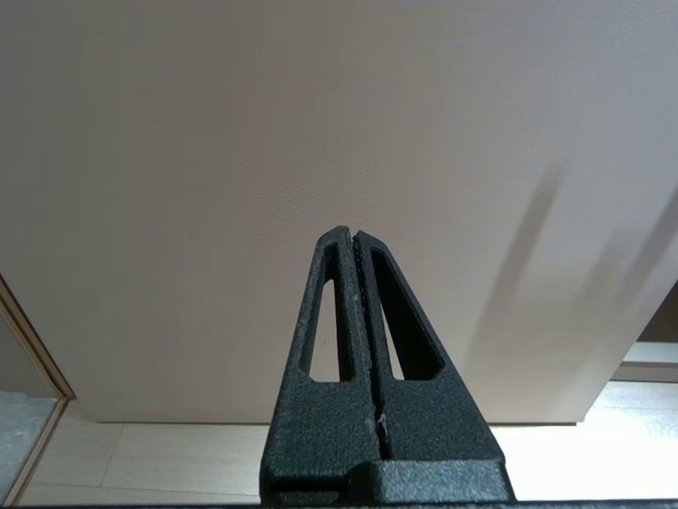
[request] Compute the depth difference, pixel (45, 292) minus the door seen at (253, 142).
A. 2.1 inches
B. 3.3 inches
C. 5.3 inches
D. 8.5 inches
[reply] C.
[request] Pixel (436, 240) nearer to the lens than pixel (455, 63)?
A. Yes
B. No
[reply] B.
[request] What is the distance between the camera and pixel (135, 76)?
A. 8.7 inches
B. 18.0 inches
C. 36.9 inches
D. 4.2 inches
[reply] B.
[request] What's the distance to pixel (496, 85) from the camera position?
A. 9.2 inches
B. 4.6 inches
C. 2.3 inches
D. 18.6 inches
[reply] D.
